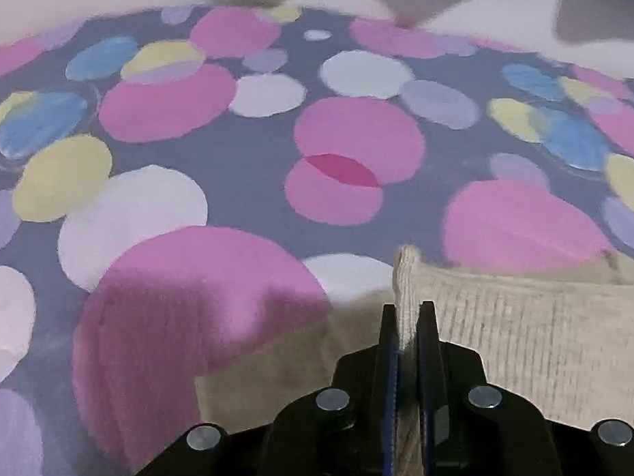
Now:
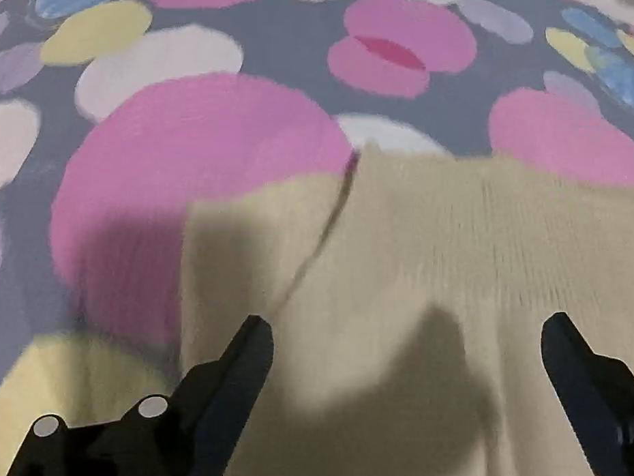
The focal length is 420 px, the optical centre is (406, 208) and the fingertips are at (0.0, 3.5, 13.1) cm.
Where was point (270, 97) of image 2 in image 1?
[241, 249]
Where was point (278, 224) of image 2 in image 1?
[277, 386]
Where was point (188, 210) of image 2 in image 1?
[196, 384]
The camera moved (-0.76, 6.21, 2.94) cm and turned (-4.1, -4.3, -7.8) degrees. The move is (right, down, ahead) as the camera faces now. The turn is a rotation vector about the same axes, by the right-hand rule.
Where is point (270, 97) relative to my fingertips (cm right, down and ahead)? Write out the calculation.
In image 1: (241, 249)
Lens distortion: too large to triangulate
Estimated depth ≈ 24.4 cm
Right of the camera ≈ -8.4 cm
Down from the camera ≈ -6.9 cm
Offset = (right, down, depth) - fingertips = (-8.4, -6.9, 24.4) - (0.0, 3.5, 13.1) = (-8.4, -10.4, 11.3) cm
If I closed now, would that point be between the fingertips? no
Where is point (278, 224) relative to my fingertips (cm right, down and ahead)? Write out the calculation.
In image 1: (277, 386)
Lens distortion: too large to triangulate
Estimated depth ≈ 18.2 cm
Right of the camera ≈ -5.7 cm
Down from the camera ≈ 0.7 cm
Offset = (right, down, depth) - fingertips = (-5.7, 0.7, 18.2) - (0.0, 3.5, 13.1) = (-5.7, -2.8, 5.1) cm
If I closed now, would that point be between the fingertips? no
